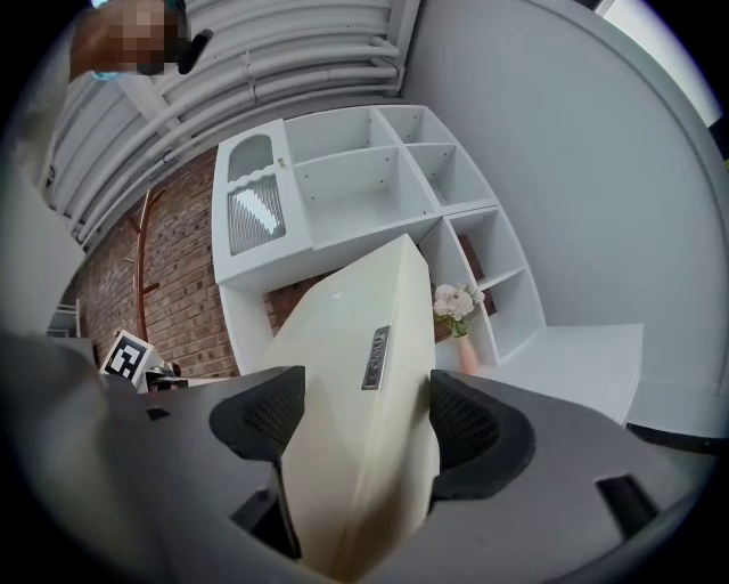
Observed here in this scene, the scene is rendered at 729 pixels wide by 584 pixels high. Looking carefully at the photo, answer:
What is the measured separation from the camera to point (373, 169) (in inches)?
24.76

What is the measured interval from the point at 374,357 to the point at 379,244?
540 millimetres

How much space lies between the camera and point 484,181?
1.819 ft

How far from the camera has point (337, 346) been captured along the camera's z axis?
0.108 metres

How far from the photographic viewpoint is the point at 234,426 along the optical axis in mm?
37

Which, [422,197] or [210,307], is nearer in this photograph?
[422,197]

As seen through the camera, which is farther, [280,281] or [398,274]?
[280,281]

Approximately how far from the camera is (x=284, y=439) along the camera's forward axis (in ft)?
0.206

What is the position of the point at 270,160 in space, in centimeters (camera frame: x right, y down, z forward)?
(-33.8, -44.4, 47.9)

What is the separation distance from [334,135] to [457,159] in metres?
0.586

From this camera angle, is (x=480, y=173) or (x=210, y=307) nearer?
(x=480, y=173)

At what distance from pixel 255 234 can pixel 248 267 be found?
0.101 m

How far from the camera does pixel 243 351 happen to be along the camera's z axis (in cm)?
40.9

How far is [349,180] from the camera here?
65.1 cm

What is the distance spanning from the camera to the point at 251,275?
0.446 m

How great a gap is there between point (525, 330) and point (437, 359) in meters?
0.375

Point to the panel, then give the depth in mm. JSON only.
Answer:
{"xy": [365, 387], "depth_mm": 74}

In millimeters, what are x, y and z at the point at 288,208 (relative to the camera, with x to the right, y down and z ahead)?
(-225, -226, 447)
